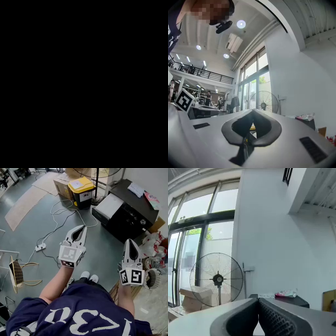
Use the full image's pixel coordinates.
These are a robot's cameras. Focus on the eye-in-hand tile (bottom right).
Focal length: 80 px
How far apart are the standing fan at (219, 279) and point (236, 278) in real space, point to point? (Unit: meters) Tell me briefly.

roughly 0.34 metres

Which sits closer to the camera, the standing fan at (219, 279) or point (223, 259), in this frame? Answer in a sentence.

The standing fan at (219, 279) is nearer.

Looking at this photo, what's the depth of point (237, 256)? (Unit: meters) Answer in a sentence.

Its depth is about 1.57 metres.

which of point (180, 238) and point (251, 204) does the camera see from farther away
Answer in a sentence.

Point (180, 238), it's more distant.

Which is at a greater distance from the camera, point (307, 186) or point (195, 298)? Answer in a sentence.

I think point (195, 298).

